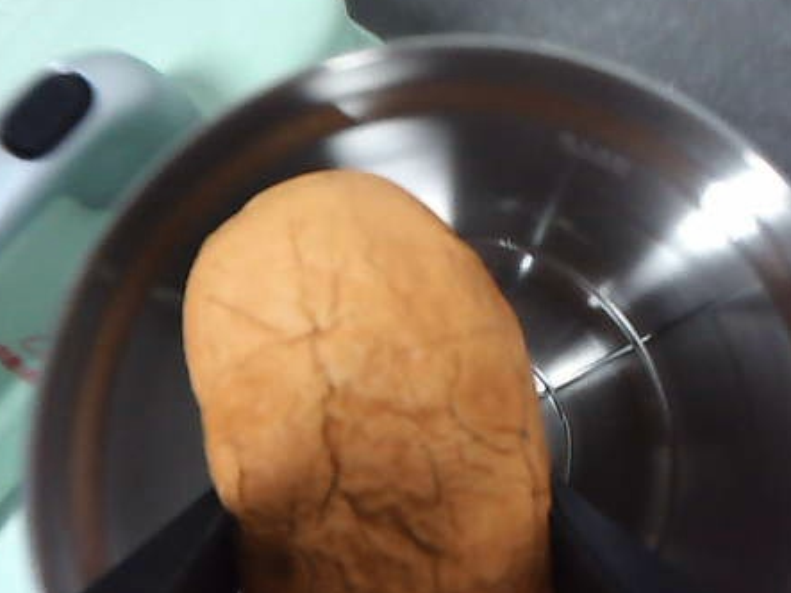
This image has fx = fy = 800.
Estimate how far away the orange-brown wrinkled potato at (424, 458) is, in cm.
10.7
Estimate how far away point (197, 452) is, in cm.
18.1
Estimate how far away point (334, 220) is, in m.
0.119
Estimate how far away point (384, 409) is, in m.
0.106
